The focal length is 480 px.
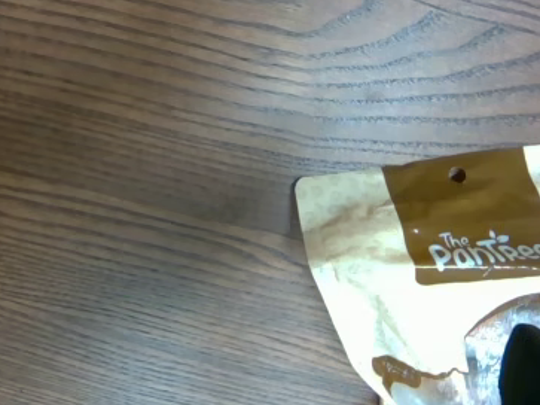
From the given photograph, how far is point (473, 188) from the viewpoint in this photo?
239 mm

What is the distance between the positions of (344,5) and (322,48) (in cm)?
2.2

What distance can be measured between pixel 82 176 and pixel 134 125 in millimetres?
37

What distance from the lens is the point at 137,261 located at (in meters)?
0.25

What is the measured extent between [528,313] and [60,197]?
22.9cm

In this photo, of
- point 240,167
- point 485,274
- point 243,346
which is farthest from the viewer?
point 243,346

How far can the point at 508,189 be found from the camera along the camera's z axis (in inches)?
9.44

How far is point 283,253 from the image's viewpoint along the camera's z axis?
0.822 feet

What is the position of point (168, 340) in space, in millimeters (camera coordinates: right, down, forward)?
(-54, 73, 257)

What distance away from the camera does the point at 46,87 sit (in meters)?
0.22

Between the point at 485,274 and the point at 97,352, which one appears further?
the point at 97,352

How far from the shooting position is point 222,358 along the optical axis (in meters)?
0.26

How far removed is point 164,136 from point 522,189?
6.82 inches

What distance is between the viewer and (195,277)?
25.0 cm

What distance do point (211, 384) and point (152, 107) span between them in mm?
151

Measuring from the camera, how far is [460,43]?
0.23m

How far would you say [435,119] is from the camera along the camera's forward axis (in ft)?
0.79

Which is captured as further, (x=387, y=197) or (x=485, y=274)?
(x=387, y=197)

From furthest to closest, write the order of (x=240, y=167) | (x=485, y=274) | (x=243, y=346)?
(x=243, y=346)
(x=240, y=167)
(x=485, y=274)

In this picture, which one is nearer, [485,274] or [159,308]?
[485,274]

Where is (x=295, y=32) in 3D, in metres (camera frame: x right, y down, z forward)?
(0.012, -0.080, 0.227)

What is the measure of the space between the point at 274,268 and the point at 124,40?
0.14m

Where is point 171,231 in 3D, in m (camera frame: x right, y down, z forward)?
(-0.050, 0.015, 0.244)
